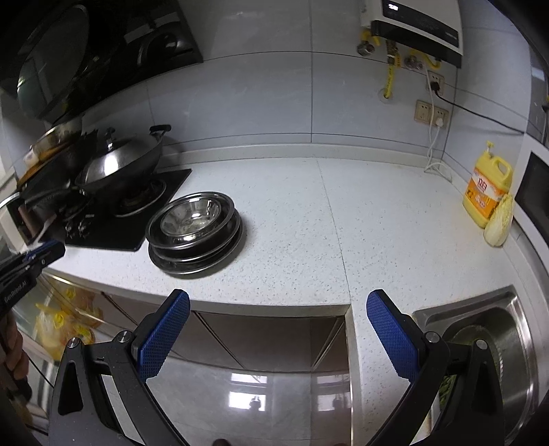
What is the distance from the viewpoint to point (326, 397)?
0.747 m

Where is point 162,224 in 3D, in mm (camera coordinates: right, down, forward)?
(-223, -14, 369)

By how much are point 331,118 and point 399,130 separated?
0.866ft

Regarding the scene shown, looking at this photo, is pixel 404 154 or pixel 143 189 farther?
pixel 404 154

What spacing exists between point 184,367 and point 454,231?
1.287 meters

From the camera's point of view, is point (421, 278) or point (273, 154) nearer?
point (421, 278)

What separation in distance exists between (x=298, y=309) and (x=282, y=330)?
118mm

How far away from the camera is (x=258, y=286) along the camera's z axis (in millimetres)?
330

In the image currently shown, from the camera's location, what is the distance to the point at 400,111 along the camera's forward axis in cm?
56.0

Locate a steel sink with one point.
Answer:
[493, 346]

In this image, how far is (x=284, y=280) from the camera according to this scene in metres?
0.337

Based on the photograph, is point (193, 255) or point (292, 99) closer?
point (193, 255)

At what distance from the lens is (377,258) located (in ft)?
1.184

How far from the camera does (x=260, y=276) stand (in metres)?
0.346

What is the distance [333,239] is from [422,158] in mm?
613

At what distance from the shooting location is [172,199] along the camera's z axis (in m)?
0.543

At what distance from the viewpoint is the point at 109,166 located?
38.7 centimetres

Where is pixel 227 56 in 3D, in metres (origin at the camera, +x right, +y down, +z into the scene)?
(-0.153, -0.546, 0.477)

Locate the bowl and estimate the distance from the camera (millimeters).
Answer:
(190, 219), 423 millimeters
